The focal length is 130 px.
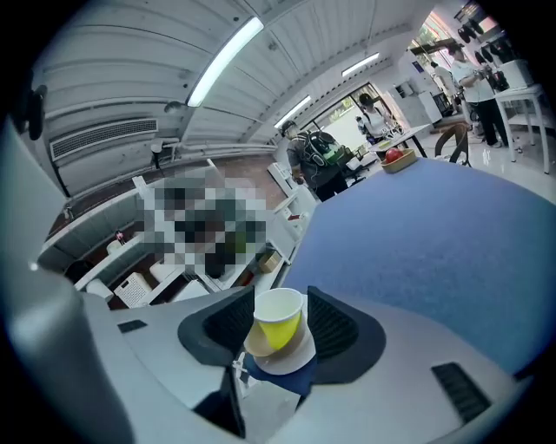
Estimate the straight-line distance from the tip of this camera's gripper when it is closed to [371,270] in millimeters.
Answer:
210

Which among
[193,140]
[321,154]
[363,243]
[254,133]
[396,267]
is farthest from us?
[254,133]

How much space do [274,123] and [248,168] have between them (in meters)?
1.717

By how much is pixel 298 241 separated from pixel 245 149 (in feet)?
8.943

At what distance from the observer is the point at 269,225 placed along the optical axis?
6.859 ft

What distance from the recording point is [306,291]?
27.9 cm

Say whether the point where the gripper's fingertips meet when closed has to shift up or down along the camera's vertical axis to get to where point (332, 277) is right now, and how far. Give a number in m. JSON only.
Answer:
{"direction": "down", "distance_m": 0.068}

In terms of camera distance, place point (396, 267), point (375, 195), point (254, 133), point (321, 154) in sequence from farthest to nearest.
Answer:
point (254, 133) > point (321, 154) > point (375, 195) > point (396, 267)

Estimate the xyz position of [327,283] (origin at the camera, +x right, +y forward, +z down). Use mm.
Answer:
(101, 260, 131)

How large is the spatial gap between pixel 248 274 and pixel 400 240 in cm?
205.2

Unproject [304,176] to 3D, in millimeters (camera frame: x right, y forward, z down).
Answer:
(276, 1480, -545)

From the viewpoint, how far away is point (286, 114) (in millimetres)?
2773

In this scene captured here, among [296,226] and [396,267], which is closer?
[396,267]

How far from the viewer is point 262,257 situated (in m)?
2.011

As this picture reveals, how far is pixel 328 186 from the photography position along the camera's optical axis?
1.492 metres

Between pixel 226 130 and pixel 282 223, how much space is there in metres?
2.496

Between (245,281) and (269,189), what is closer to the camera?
(245,281)

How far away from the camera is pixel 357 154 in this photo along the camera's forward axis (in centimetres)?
358.3

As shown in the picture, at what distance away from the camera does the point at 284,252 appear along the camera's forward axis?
2098mm

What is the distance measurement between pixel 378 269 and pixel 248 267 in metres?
2.043

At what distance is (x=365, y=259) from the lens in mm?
243

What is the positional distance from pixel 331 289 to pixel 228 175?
121.05 inches

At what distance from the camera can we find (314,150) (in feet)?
4.135

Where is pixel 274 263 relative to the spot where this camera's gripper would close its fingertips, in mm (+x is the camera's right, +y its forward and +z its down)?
(-80, 1719, 527)

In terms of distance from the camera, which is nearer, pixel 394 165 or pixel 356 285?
pixel 356 285

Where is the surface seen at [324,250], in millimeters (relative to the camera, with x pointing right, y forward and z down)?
(130, 377, 82)

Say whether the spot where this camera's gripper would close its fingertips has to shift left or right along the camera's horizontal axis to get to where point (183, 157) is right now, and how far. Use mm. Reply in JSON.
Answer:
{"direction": "left", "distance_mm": 1615}
